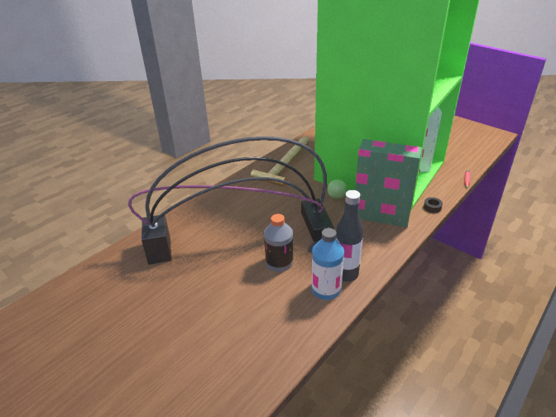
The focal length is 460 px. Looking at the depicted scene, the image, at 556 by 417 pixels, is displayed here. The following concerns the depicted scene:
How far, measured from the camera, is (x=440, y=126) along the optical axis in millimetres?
1410

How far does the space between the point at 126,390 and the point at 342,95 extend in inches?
33.30

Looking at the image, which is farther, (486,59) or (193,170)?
(193,170)

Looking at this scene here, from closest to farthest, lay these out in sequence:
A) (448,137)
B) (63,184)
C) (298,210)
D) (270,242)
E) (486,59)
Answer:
(270,242)
(298,210)
(448,137)
(486,59)
(63,184)

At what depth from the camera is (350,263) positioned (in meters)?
1.03

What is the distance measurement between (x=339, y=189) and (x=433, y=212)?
10.69 inches

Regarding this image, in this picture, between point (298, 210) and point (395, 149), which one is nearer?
point (395, 149)

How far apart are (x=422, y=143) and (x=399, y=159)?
0.09 metres

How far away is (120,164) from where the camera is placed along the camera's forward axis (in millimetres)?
2733

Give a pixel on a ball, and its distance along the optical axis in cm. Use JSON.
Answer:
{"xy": [337, 189], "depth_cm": 129.8}

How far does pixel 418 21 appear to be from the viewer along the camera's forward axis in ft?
3.27

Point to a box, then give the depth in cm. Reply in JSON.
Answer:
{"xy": [386, 181], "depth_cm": 115.8}

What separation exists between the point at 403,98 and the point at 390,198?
257 millimetres

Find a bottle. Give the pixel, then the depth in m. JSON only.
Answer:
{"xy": [278, 245], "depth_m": 1.054}

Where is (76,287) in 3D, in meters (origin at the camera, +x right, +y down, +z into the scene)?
(-0.459, 0.181, 1.091)

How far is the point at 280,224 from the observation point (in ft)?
3.42

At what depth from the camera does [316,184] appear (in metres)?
1.40

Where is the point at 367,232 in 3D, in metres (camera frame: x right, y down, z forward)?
(0.239, 0.065, 1.210)

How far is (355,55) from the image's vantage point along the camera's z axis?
1.13 metres

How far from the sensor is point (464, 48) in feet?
4.11
